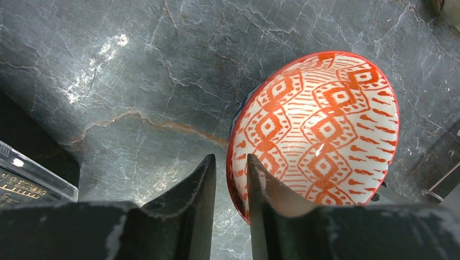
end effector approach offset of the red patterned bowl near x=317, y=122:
3.4 cm.
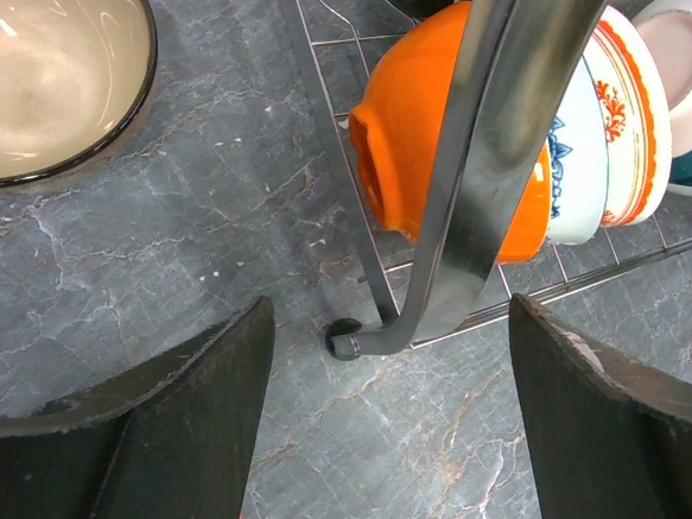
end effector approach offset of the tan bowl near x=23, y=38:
15.7 cm.
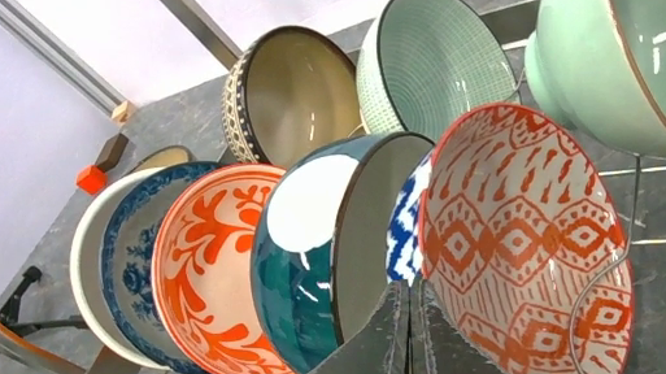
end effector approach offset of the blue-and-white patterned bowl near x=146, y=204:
11.0 cm.
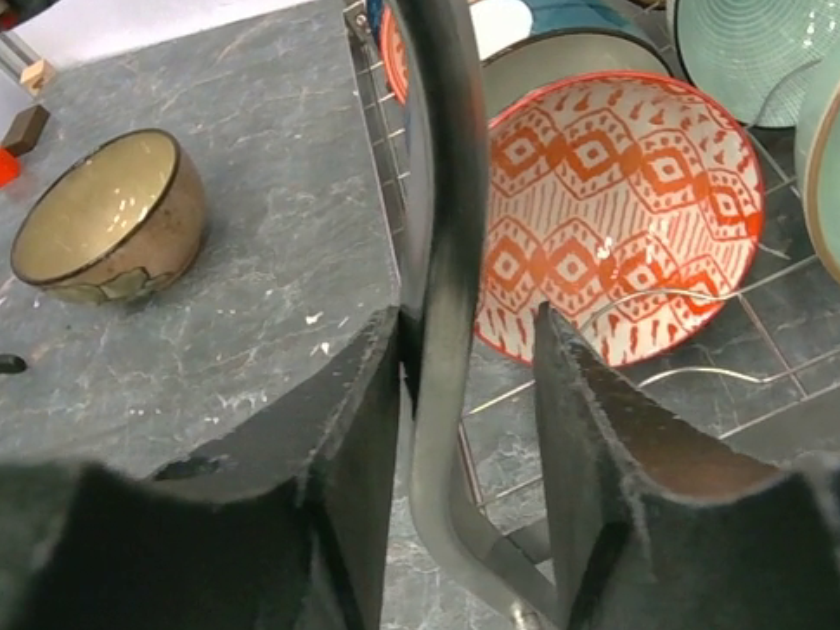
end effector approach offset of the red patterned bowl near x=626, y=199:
12.2 cm.
